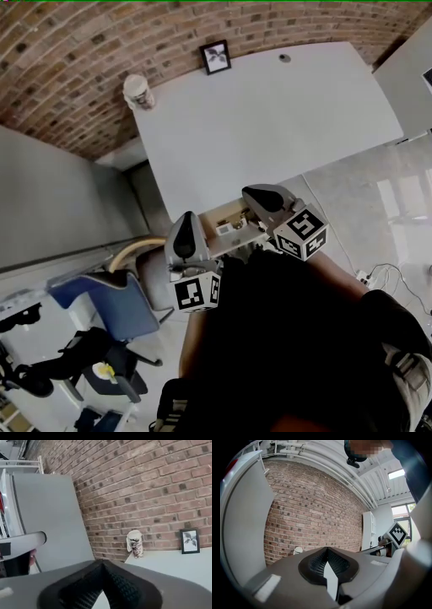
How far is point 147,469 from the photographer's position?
536mm

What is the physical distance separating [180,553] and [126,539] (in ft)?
1.28

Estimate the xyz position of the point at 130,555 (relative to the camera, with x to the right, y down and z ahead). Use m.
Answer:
(0.179, 0.229, 0.722)

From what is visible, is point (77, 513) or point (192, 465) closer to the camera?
point (192, 465)

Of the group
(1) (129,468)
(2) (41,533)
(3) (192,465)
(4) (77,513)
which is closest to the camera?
(2) (41,533)

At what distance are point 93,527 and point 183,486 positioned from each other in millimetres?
766

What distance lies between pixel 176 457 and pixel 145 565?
2.118 feet

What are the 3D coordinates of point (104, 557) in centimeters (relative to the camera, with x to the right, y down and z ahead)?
(-1.2, 31.8, 97.8)

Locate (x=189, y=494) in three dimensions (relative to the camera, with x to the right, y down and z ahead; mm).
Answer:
(470, -154, 462)

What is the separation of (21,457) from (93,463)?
5.913 ft

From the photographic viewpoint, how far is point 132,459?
55.7cm

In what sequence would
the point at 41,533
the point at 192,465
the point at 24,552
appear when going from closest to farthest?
the point at 24,552, the point at 41,533, the point at 192,465

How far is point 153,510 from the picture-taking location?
0.60m

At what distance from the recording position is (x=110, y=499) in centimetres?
74.1

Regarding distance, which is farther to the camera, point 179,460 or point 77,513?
point 77,513

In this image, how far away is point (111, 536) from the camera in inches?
33.46

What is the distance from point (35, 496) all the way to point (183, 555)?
97.9 centimetres

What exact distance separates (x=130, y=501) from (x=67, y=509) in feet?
1.57

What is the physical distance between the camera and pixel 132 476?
1.964 feet

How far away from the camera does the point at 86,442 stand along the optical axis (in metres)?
0.67

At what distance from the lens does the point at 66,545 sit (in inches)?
28.40

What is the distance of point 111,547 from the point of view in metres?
0.89

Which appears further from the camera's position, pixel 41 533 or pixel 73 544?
pixel 73 544
